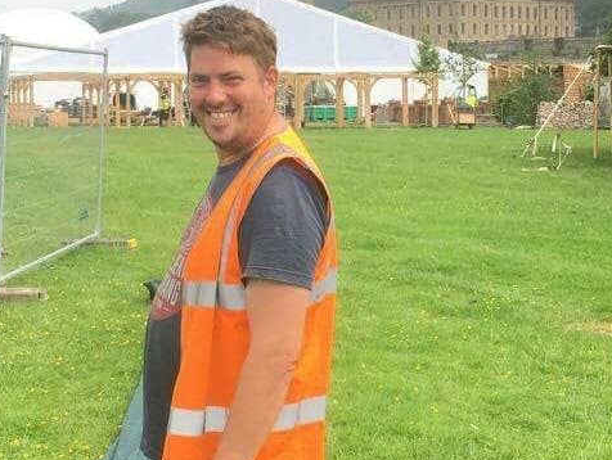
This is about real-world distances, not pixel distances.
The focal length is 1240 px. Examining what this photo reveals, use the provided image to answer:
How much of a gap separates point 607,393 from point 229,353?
4990 mm

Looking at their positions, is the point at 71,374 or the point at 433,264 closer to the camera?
the point at 71,374

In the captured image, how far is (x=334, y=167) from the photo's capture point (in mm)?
22923

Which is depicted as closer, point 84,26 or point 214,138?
point 214,138

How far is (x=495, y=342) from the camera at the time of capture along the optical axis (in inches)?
333

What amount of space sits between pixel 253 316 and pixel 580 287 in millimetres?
8437

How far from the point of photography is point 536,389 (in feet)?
23.6

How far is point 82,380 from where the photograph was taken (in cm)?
741

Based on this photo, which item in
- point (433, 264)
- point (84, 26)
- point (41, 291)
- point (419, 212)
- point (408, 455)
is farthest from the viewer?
point (84, 26)

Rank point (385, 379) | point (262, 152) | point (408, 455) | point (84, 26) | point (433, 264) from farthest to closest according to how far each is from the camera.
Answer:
point (84, 26), point (433, 264), point (385, 379), point (408, 455), point (262, 152)

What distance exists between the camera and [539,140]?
104ft

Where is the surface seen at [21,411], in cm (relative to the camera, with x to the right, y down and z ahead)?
(-154, 98, 677)

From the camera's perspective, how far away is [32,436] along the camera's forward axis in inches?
252

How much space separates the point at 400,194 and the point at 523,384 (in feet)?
35.4

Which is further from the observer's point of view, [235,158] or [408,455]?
[408,455]

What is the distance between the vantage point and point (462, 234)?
13.9 meters

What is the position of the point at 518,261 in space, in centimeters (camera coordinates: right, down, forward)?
(204, 30, 1179)

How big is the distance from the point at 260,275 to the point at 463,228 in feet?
39.9

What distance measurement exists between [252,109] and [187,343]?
19.9 inches

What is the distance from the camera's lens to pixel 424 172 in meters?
21.7

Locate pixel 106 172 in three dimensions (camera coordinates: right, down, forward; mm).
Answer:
(-3355, -962, 20964)

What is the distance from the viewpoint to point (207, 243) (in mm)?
2536

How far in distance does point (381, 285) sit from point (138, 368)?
3.45 meters
